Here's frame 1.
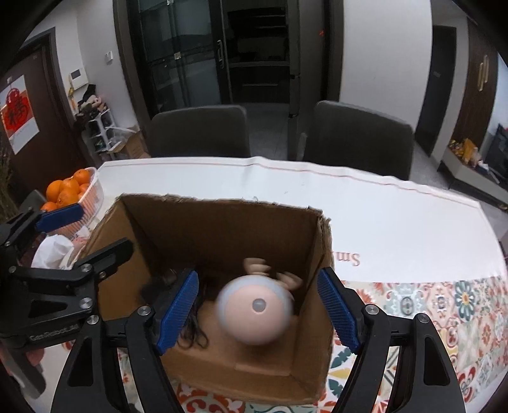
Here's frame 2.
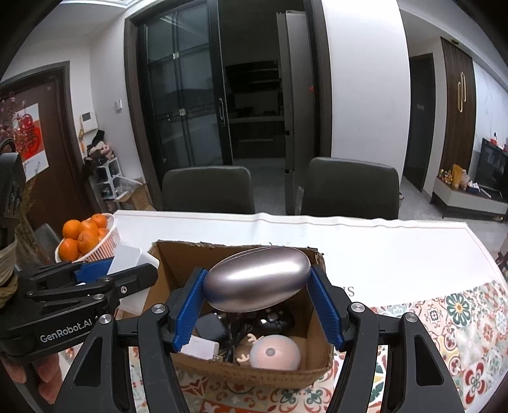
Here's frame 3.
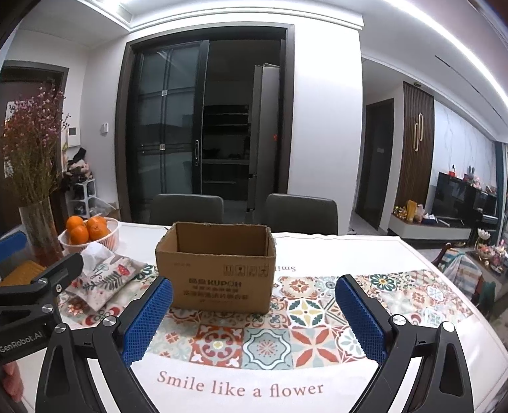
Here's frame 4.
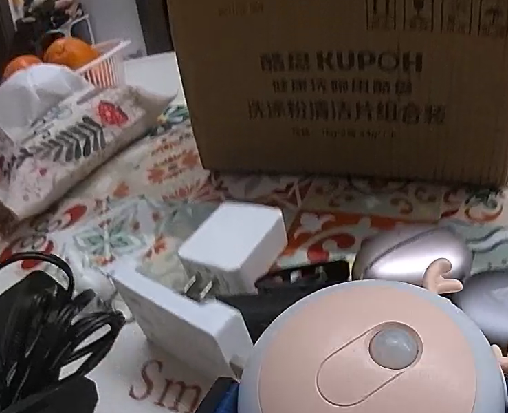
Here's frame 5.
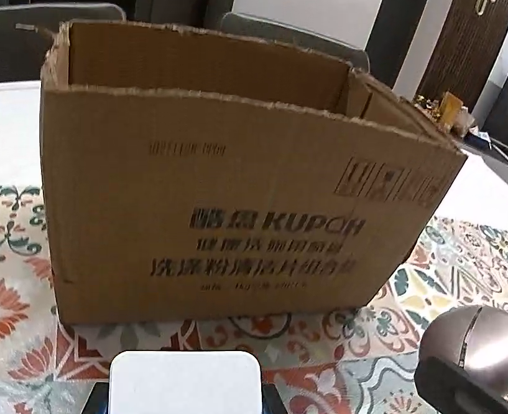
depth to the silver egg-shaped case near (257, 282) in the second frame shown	9cm
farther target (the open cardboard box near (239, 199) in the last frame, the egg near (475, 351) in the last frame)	The open cardboard box
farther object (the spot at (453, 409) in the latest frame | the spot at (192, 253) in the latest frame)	The spot at (192, 253) in the latest frame
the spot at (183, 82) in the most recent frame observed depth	27cm
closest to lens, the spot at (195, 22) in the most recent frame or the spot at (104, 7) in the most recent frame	The spot at (104, 7) in the most recent frame
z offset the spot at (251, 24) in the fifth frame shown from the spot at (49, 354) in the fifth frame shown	57cm
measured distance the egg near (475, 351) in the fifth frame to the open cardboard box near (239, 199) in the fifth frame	12cm
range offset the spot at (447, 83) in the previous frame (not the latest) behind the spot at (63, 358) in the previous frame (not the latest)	10cm
